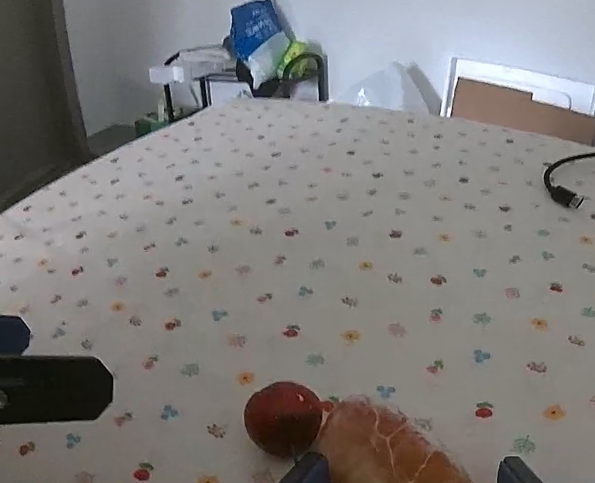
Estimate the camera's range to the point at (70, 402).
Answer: I'd say 14.1 centimeters.
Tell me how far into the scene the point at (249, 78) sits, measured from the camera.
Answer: Approximately 189.9 centimeters.
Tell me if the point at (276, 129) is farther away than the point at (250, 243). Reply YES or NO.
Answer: YES
